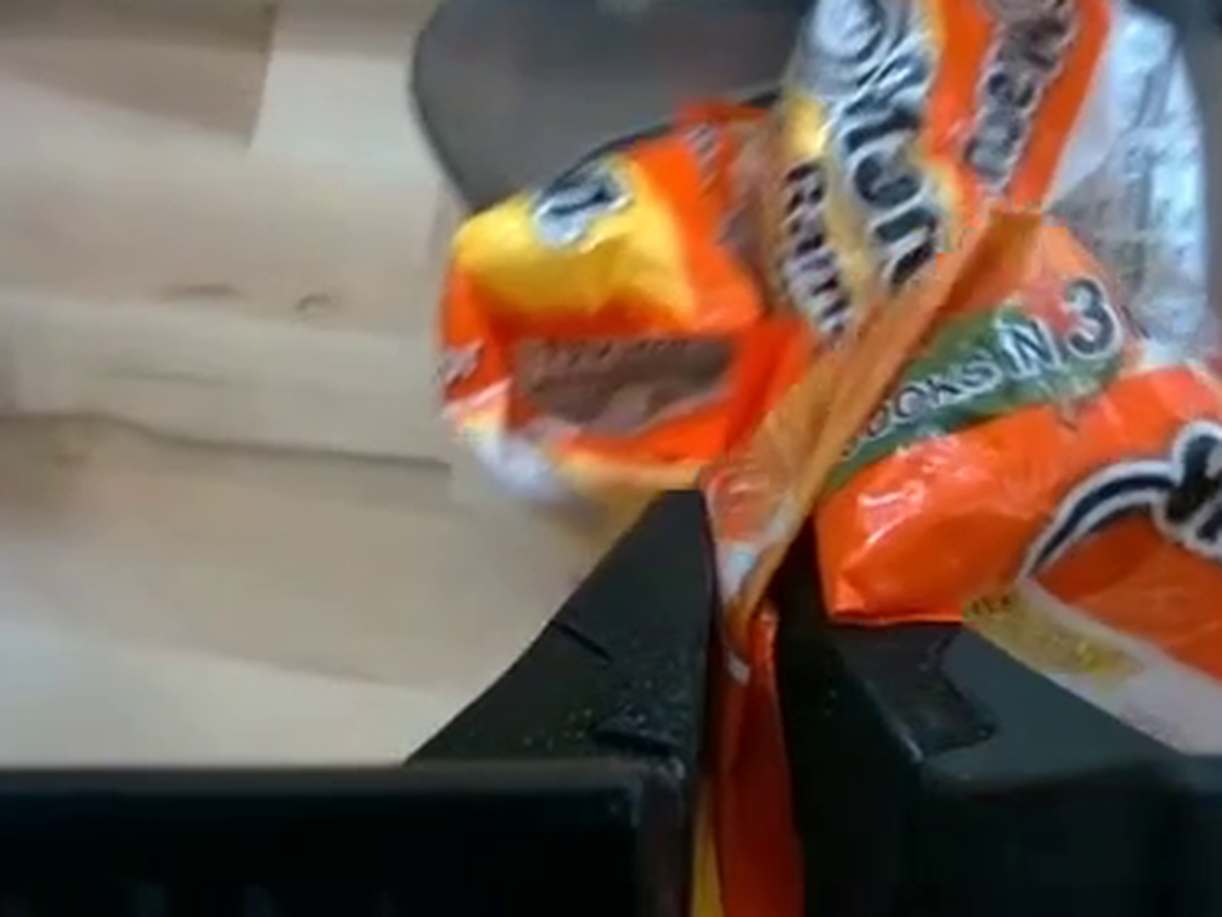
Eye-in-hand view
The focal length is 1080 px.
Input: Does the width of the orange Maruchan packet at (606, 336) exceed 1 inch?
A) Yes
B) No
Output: A
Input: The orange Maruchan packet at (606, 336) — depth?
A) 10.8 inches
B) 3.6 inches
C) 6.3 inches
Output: C
